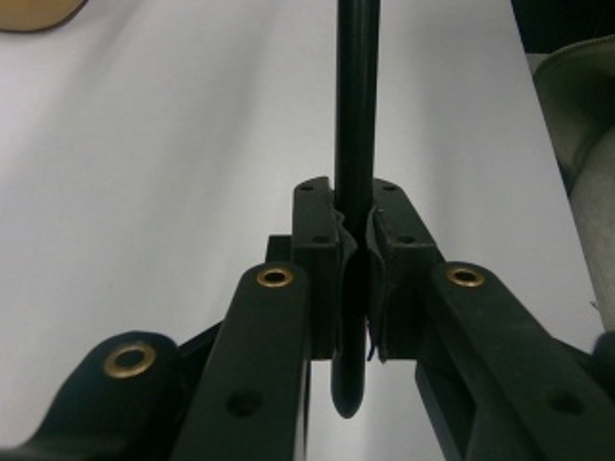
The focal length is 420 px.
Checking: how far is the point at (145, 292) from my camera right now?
6 inches, roughly.

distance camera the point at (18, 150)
About 8 inches from the camera.

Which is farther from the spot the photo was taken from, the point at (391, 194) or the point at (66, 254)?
It would be the point at (66, 254).

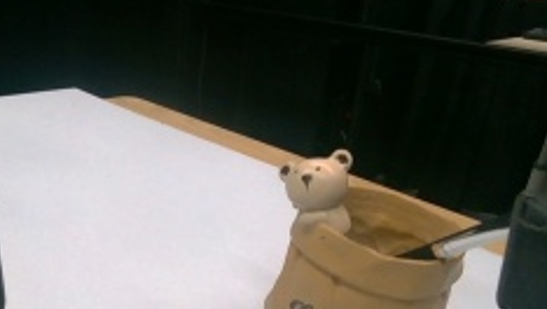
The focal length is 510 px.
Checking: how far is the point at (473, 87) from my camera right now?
79 inches, roughly.

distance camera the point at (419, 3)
About 76 inches from the camera.

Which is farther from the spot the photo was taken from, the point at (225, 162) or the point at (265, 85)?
It would be the point at (265, 85).

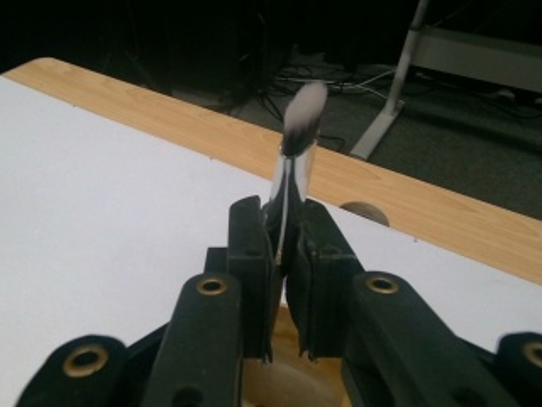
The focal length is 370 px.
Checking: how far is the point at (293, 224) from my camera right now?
3 inches, roughly.

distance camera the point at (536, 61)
About 52 inches from the camera.

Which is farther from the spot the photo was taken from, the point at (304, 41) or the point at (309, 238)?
It would be the point at (304, 41).

